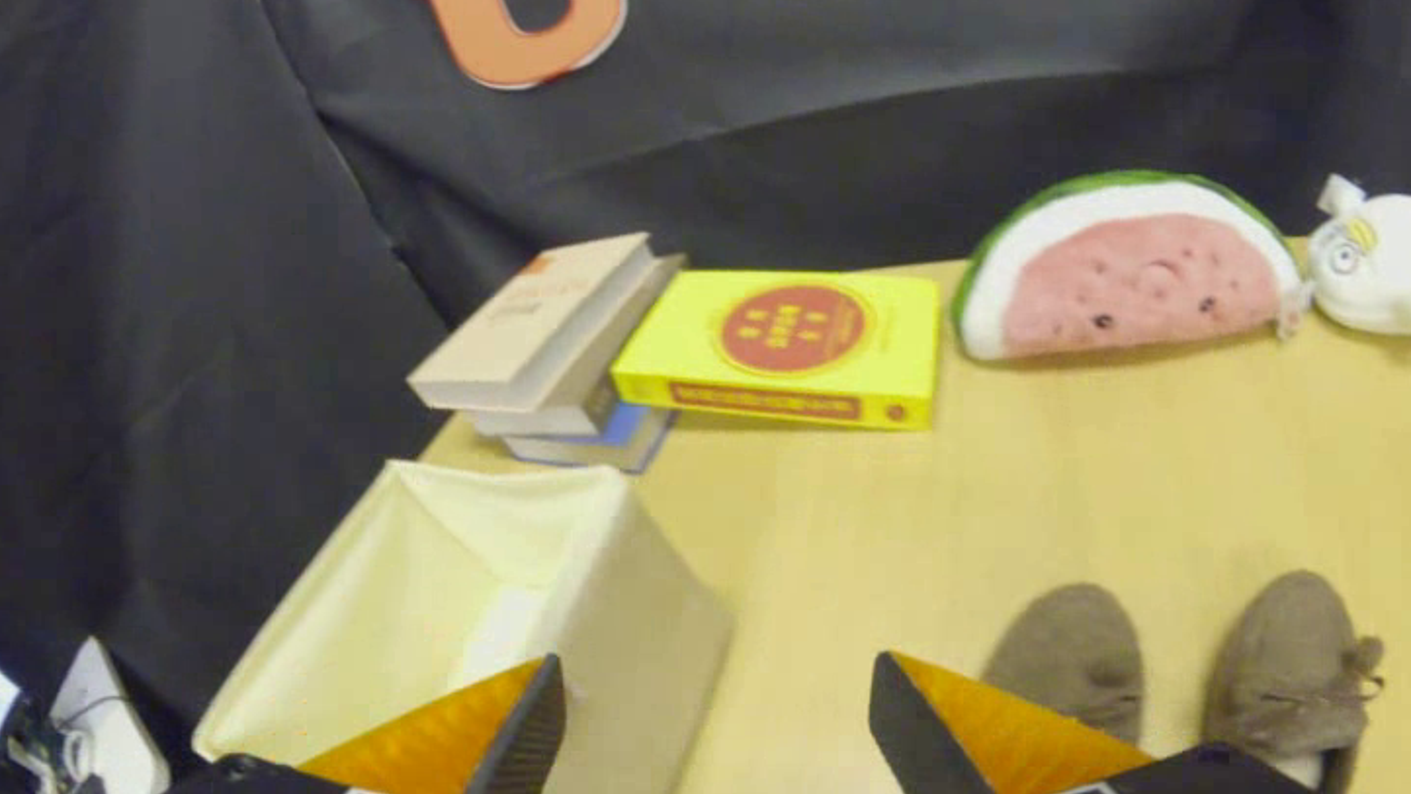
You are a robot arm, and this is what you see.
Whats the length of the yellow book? ~268 millimetres.
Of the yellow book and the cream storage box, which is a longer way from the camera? The yellow book.
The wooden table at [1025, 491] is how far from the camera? ~393 millimetres.
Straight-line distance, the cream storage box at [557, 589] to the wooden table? ~311 millimetres.
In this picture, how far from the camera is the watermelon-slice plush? ~404 millimetres.
